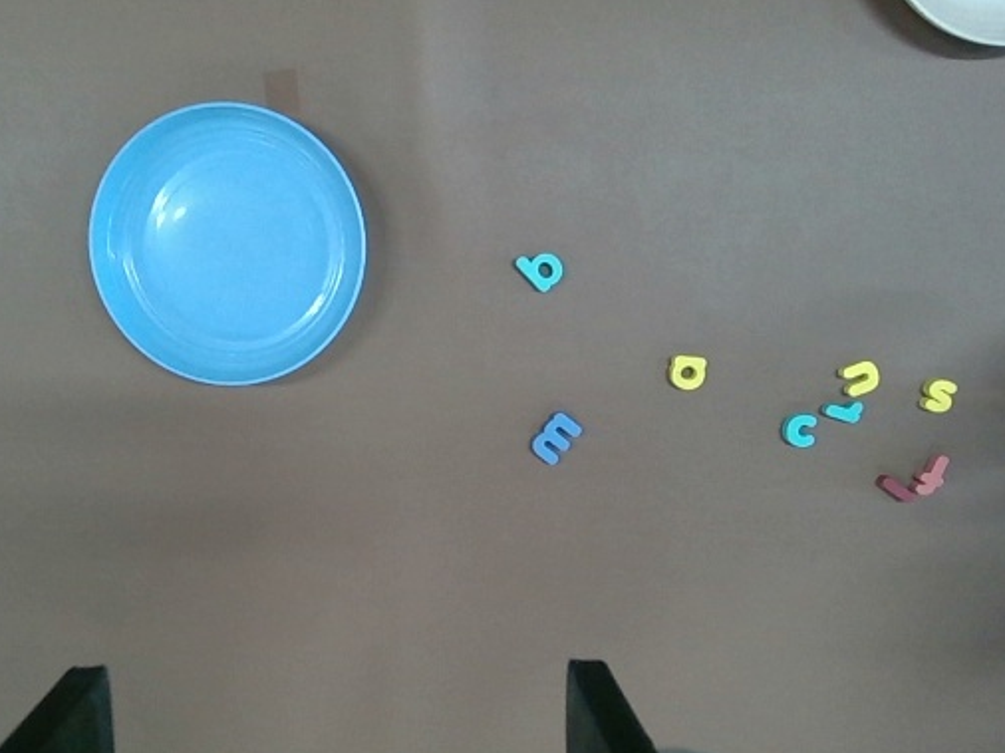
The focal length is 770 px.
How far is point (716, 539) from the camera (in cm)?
59.7
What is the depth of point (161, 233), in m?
0.56
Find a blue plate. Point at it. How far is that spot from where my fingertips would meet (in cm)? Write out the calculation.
Where the fingertips would meet: pixel (343, 677), depth ≈ 16.4 cm
Blue plate: pixel (229, 243), depth ≈ 56.5 cm
Forward = object depth − fingertip depth = 56.5 − 16.4 = 40.1 cm
Right of the fingertips ≈ -10.9 cm
Down from the fingertips ≈ -16.7 cm
Distance = √(forward² + right² + down²) = √(40.1² + (-10.9)² + (-16.7)²) = 44.8 cm
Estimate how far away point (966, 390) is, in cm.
57.3
